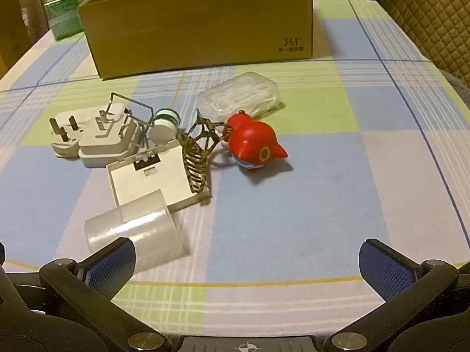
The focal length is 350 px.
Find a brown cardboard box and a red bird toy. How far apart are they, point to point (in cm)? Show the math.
Brown cardboard box: pixel (244, 8), depth ≈ 44.1 cm
Red bird toy: pixel (254, 146), depth ≈ 30.9 cm
Difference across the image ≈ 19.4 cm
Depth difference = 44.1 − 30.9 = 13.2 cm
Total distance = √(difference across the image² + depth difference²) = √(19.4² + 13.2²) = 23.5 cm
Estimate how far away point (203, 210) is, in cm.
30.6
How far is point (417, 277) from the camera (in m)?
0.085
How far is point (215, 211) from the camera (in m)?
0.304
